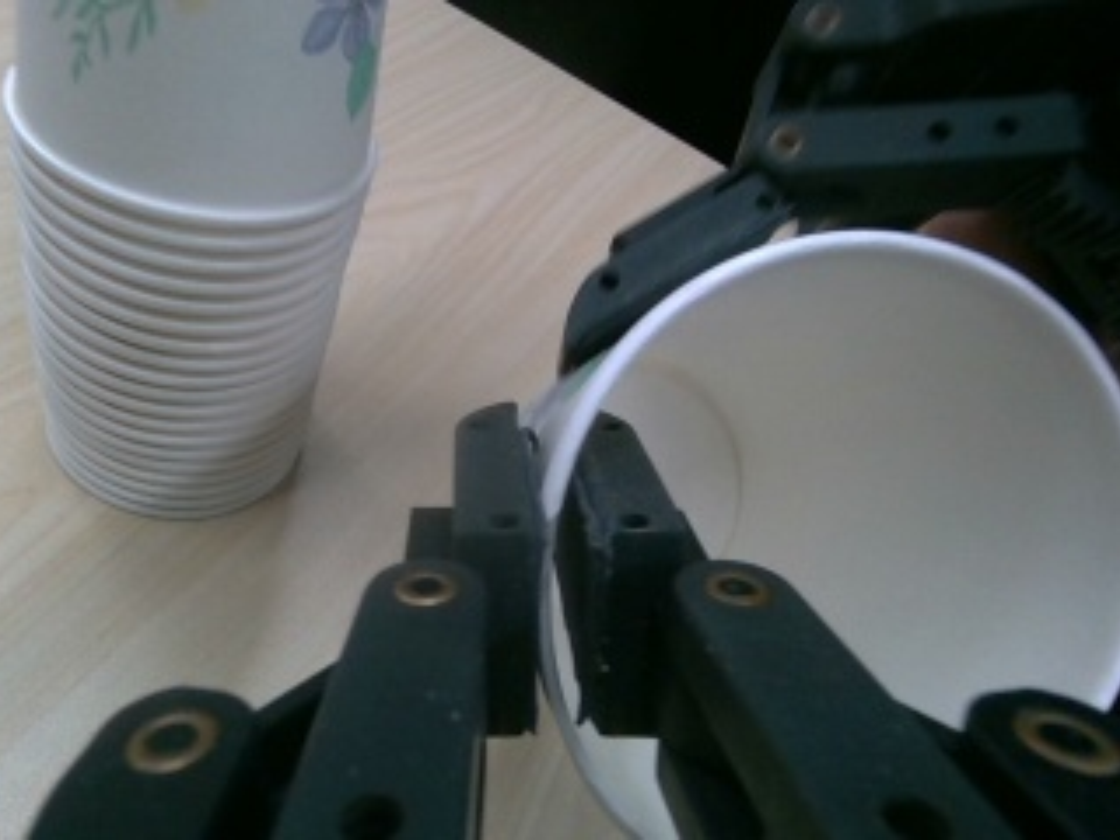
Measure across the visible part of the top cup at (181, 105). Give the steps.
Physical span ~ 6.4 cm
Endpoints: (15, 105), (372, 105)
Span in pixels = 372 - 15 = 357 px
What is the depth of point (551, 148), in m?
0.428
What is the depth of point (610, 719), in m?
0.078
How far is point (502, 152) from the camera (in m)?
0.405
